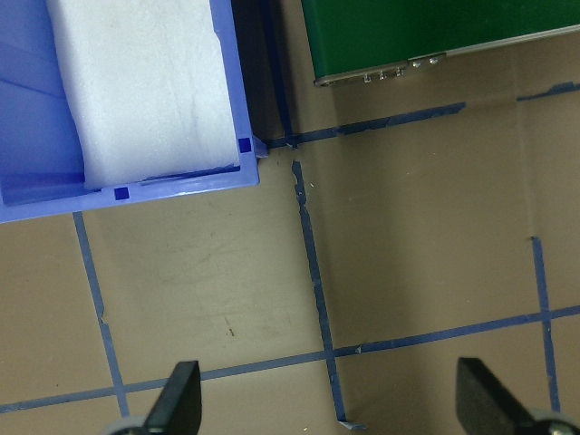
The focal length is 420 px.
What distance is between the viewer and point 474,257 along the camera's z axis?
1.484ft

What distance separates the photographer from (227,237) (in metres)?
0.452

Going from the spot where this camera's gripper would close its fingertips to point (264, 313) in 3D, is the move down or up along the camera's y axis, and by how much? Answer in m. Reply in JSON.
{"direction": "down", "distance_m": 0.046}

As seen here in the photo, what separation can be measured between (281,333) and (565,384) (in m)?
0.325

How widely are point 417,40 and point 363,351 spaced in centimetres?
31.9

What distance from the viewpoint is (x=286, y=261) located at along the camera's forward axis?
45.5cm

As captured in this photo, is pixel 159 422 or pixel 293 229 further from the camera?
pixel 293 229

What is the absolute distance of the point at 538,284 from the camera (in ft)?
1.496

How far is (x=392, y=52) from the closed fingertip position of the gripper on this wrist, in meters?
0.290

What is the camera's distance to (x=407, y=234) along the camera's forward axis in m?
0.450

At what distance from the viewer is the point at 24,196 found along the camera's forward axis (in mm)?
331

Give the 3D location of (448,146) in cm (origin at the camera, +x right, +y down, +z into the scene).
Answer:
(16.2, -7.6, 43.8)

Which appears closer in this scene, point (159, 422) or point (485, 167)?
point (159, 422)

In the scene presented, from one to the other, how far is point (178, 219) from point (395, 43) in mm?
273

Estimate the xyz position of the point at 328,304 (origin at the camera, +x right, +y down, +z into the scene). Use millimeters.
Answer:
(39, 94, 460)

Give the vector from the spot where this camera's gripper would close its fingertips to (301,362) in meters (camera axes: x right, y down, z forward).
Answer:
(-0.003, 0.103, 0.309)

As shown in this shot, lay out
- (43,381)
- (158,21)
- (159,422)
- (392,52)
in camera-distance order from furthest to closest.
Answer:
(43,381)
(158,21)
(392,52)
(159,422)

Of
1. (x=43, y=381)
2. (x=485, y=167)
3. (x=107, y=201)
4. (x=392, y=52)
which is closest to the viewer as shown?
(x=107, y=201)

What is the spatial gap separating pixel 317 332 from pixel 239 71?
0.291 meters

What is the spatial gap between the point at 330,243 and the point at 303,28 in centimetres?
22.2

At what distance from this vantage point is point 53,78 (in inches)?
15.46

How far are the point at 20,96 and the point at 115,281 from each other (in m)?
0.206

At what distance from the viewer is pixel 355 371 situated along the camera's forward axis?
470 mm

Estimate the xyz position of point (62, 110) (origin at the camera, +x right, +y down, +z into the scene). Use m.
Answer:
(-0.219, -0.104, 0.401)

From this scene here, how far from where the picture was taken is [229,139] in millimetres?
407

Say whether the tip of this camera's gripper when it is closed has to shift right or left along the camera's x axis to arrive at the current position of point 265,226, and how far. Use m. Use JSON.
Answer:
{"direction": "left", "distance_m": 0.041}

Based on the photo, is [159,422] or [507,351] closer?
[159,422]
